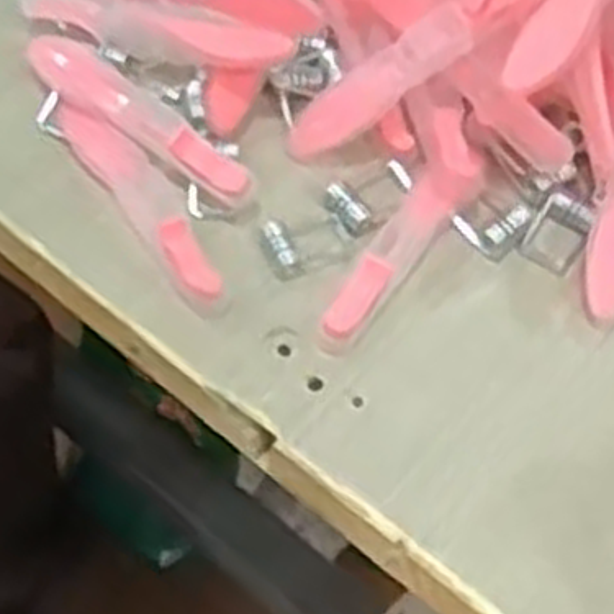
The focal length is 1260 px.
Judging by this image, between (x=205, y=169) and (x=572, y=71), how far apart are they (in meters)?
0.095

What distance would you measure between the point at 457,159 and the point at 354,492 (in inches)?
3.82

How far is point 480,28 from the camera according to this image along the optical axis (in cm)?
33.1

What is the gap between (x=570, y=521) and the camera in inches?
11.67

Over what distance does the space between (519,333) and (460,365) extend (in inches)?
0.76

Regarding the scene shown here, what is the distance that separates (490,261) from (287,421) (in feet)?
0.239

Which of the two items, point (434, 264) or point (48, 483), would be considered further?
point (48, 483)

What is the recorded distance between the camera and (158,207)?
1.045 ft

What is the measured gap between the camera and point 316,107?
342 millimetres

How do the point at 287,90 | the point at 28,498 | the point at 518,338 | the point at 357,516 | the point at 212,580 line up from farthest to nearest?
the point at 212,580, the point at 28,498, the point at 287,90, the point at 518,338, the point at 357,516

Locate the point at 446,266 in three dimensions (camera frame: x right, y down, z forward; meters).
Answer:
(0.036, -0.010, 0.331)

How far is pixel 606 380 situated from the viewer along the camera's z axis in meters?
0.320

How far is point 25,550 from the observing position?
0.801 metres

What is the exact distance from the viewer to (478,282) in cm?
32.9

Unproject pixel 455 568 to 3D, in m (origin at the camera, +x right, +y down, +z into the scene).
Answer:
(0.034, 0.059, 0.287)

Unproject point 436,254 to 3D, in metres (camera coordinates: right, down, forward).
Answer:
(0.033, -0.014, 0.333)

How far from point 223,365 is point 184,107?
0.254 feet

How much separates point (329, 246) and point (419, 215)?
0.97 inches

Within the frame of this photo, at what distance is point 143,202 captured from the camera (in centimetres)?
32.1

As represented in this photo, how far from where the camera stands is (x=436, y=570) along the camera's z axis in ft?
0.938

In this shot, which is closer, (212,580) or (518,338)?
(518,338)

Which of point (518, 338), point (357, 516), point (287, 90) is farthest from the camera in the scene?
point (287, 90)
